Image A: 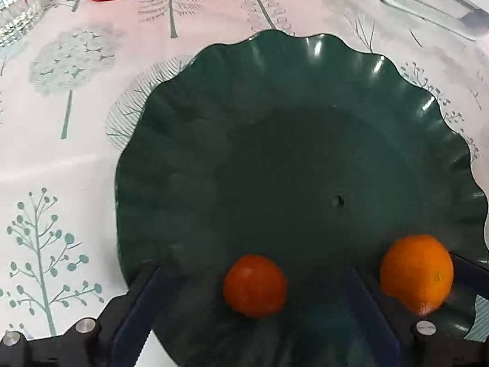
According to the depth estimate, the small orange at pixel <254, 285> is 12 cm from the camera.
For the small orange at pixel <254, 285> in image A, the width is 3 cm.
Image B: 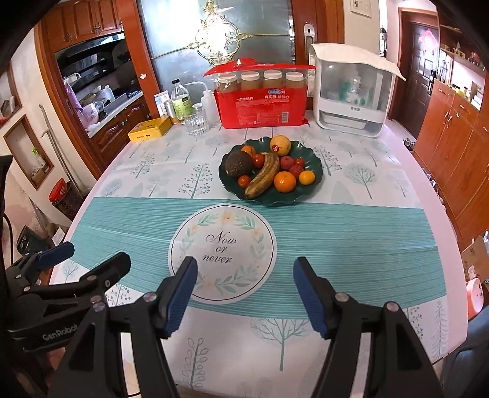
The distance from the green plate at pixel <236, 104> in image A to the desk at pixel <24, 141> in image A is 15 cm.
